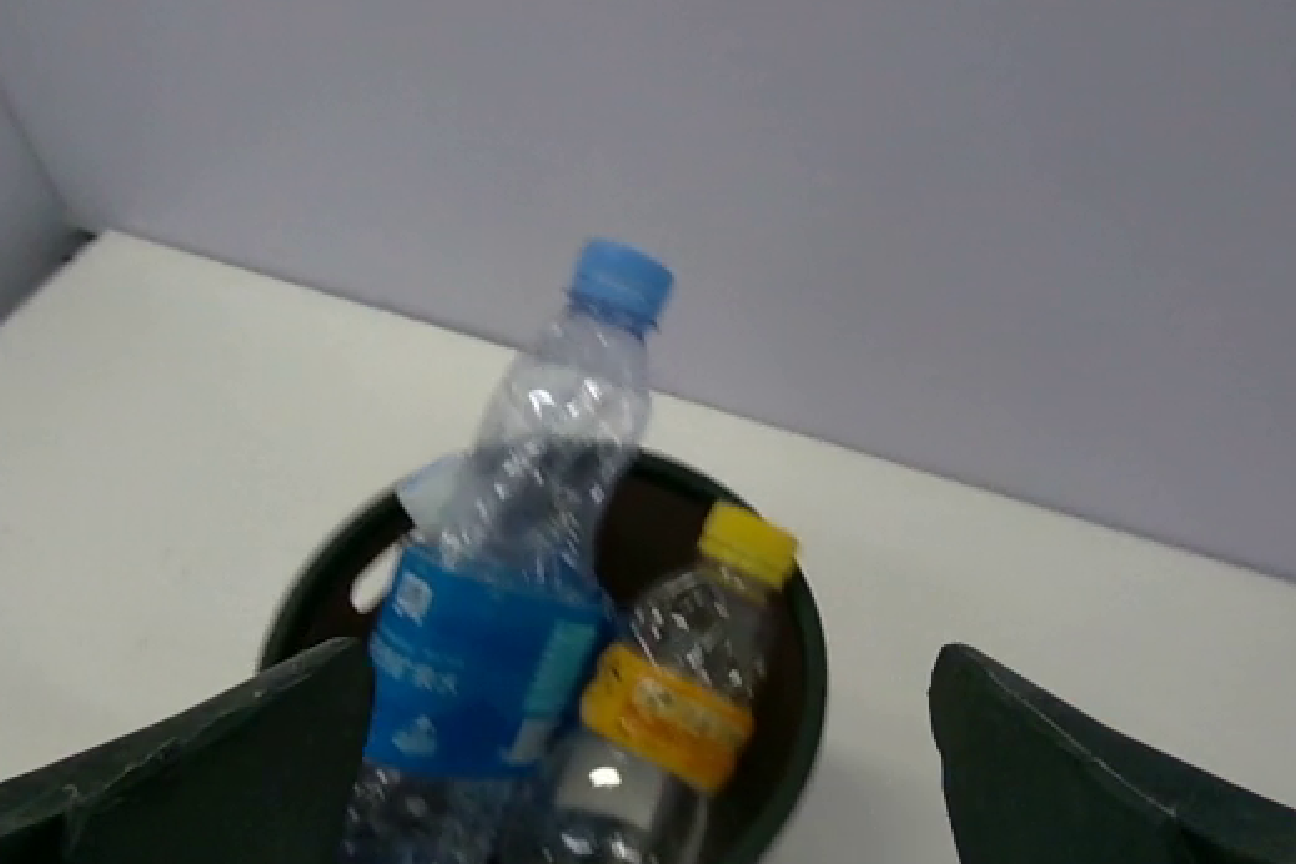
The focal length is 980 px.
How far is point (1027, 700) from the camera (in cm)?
11.6
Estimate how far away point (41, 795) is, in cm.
8.6
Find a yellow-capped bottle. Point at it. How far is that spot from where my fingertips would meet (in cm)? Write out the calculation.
Where the fingertips would meet: at (645, 665), depth ≈ 14.9 cm
Yellow-capped bottle: at (603, 832), depth ≈ 32.1 cm
Ahead = object depth − fingertip depth = 32.1 − 14.9 = 17.2 cm
Right of the fingertips ≈ -2.1 cm
Down from the fingertips ≈ 7.7 cm
Straight-line distance = √(ahead² + right² + down²) = √(17.2² + (-2.1)² + 7.7²) = 19.0 cm
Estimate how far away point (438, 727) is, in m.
0.302
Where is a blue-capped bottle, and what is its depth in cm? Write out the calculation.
Location: (493, 620)
Edge pixels: (408, 537), (605, 602)
Size in pixels = √((605 − 408)² + (602 − 537)²) = 207 px
Physical size ≈ 7.0 cm
Distance = focal length × physical size ÷ size in pixels = 980 × 7.0 ÷ 207 = 33.1 cm
